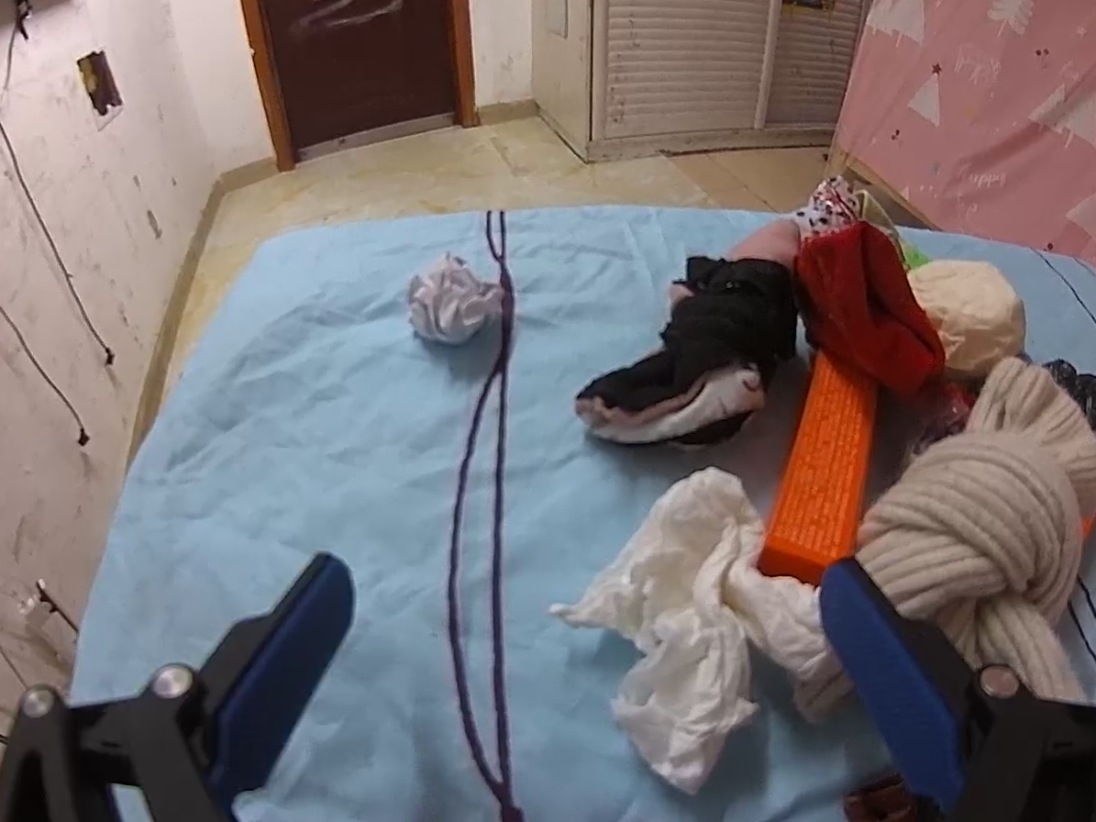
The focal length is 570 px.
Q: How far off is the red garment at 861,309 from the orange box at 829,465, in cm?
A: It comes to 4.7cm.
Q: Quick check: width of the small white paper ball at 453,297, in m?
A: That'd be about 0.034m.
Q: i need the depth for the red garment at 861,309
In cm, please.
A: Roughly 15.1cm from the viewpoint.
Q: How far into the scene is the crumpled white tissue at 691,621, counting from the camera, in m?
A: I'd say 0.123m.
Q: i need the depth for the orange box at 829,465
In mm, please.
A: It's roughly 151mm from the lens.
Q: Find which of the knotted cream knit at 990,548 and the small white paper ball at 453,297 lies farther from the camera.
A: The small white paper ball is the farther one.
